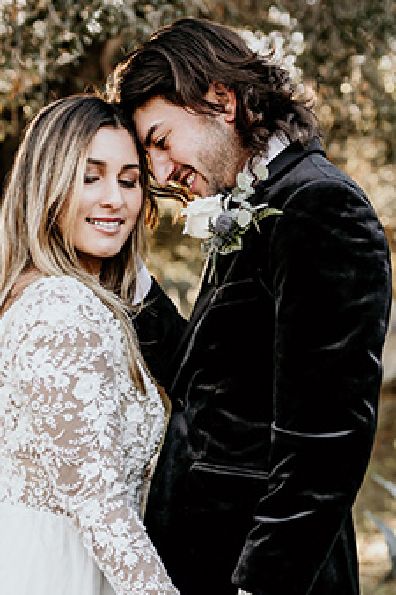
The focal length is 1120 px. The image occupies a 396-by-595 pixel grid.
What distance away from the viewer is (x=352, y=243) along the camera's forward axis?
222cm

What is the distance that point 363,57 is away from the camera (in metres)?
6.23

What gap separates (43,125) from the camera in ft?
8.58

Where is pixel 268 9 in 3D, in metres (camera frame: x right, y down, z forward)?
(0.36, -1.49, 6.04)

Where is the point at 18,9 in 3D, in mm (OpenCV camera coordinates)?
(-708, -1126, 4546)

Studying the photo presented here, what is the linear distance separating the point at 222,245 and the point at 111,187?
405 mm

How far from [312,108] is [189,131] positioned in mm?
344

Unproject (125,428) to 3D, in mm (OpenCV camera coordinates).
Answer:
(-162, 294, 2506)

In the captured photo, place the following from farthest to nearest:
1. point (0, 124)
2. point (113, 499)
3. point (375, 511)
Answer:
point (375, 511), point (0, 124), point (113, 499)

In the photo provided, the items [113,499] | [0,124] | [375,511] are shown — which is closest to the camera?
[113,499]

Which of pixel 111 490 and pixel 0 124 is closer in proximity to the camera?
pixel 111 490

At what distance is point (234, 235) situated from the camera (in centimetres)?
233

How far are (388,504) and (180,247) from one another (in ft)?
9.32

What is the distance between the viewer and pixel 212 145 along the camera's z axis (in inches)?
101

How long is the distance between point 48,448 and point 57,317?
0.28 metres

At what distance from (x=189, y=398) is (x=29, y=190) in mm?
609

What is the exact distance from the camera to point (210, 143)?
2555 mm

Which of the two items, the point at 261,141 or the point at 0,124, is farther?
the point at 0,124

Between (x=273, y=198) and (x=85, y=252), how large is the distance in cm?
61

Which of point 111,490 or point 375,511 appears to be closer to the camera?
point 111,490

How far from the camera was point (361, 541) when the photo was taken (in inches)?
316

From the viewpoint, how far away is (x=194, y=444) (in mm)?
2410

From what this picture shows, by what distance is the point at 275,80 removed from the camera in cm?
252
